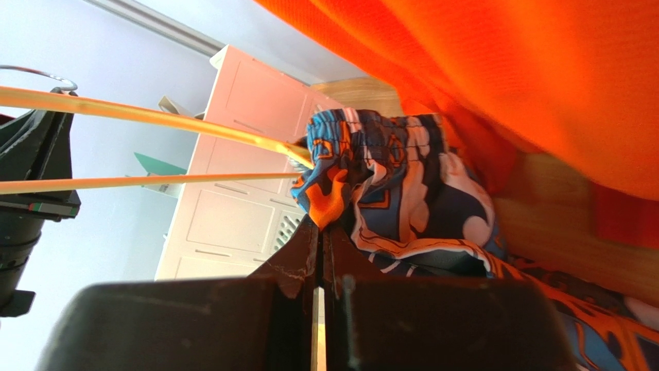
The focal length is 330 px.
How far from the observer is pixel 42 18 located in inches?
21.29

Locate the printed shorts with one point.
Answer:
(394, 193)

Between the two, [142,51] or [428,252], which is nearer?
[428,252]

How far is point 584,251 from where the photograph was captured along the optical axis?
300 mm

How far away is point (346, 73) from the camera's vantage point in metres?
0.636

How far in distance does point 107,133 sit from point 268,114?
37.9 cm

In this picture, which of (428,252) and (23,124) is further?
(23,124)

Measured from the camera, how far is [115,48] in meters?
0.599

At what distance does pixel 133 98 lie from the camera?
62.4 centimetres

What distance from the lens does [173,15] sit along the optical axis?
1.940 ft

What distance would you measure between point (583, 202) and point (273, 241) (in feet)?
1.142

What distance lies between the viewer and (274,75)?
42.8 cm

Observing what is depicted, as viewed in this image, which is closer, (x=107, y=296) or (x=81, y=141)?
(x=107, y=296)

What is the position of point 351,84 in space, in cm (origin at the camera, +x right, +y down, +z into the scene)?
(5.1, -19.3, 64.5)

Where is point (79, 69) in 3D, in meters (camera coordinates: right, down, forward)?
(-0.431, -0.202, 0.575)

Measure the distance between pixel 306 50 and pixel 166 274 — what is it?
16.43 inches

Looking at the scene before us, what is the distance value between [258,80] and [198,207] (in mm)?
173

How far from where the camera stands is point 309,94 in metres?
0.461
